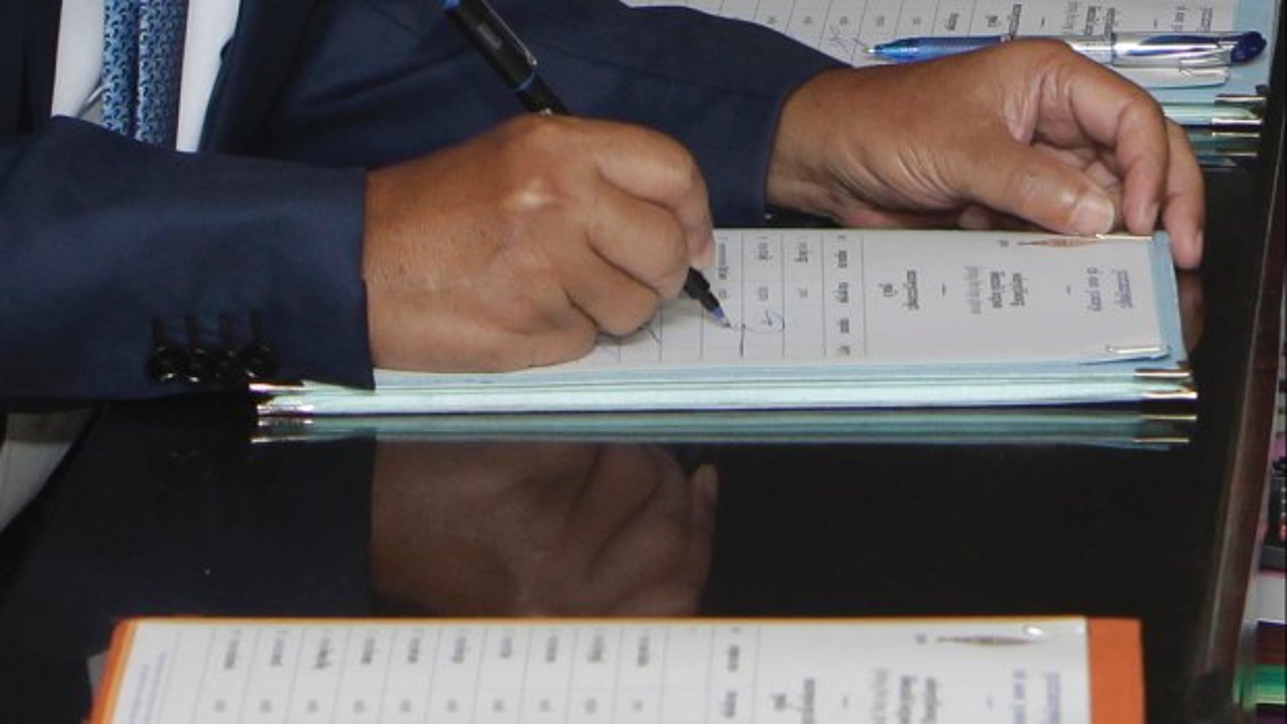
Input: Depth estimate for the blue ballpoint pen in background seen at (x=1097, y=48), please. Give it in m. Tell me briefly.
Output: Roughly 1.28 metres from the viewpoint.
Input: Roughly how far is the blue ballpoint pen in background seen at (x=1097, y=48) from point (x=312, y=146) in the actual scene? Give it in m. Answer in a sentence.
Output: It comes to 0.29 metres.
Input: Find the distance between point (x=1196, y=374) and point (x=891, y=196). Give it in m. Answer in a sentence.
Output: I'd say 0.16 metres.
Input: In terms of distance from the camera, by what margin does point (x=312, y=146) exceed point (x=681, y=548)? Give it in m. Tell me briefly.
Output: Estimated 0.28 metres.
